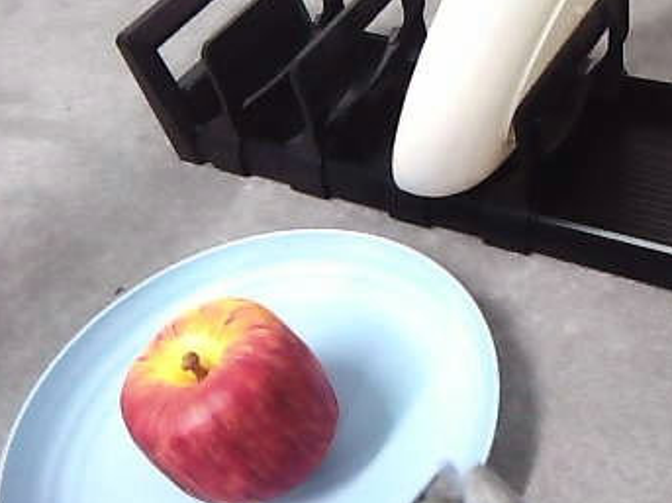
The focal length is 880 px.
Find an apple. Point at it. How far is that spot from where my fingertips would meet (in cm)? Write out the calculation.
Where the fingertips would meet: pixel (461, 492), depth ≈ 13.4 cm
Apple: pixel (226, 398), depth ≈ 28.5 cm
Ahead = object depth - fingertip depth = 28.5 - 13.4 = 15.1 cm
Right of the fingertips ≈ -7.6 cm
Down from the fingertips ≈ -0.1 cm
Distance = √(ahead² + right² + down²) = √(15.1² + (-7.6)² + (-0.1)²) = 16.9 cm
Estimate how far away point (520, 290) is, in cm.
38.7
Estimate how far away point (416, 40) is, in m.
0.482
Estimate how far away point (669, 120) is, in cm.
42.8
